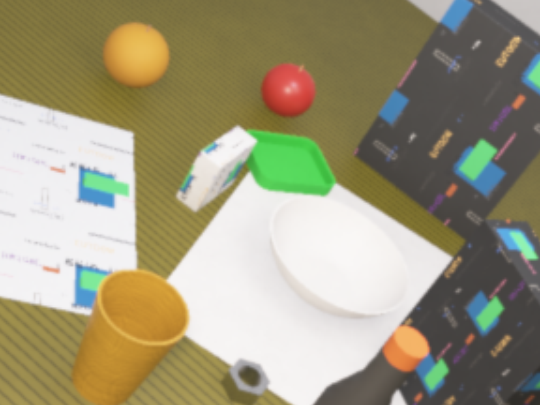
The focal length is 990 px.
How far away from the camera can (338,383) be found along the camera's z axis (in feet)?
2.64

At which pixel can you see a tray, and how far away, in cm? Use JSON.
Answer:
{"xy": [289, 165], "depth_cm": 127.6}

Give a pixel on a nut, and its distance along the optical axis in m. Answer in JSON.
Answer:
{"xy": [240, 389], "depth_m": 0.940}

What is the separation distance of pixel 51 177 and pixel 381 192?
0.47 m

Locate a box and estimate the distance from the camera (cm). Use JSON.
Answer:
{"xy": [494, 344], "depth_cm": 95.5}

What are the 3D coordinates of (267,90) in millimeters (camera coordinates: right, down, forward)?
(-4, -149, 1327)

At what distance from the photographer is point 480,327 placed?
97.0 centimetres

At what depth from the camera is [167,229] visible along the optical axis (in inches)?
42.90

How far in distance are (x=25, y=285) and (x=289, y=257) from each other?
320 mm

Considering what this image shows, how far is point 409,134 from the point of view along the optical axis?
4.331 feet

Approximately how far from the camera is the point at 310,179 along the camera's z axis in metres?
1.28

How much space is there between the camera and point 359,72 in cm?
155.8

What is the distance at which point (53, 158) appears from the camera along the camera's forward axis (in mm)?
1090

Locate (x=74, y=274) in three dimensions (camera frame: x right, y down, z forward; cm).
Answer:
(-19.2, 7.1, 98.0)

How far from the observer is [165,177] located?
115.4 centimetres

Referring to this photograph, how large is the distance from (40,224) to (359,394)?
0.40 metres
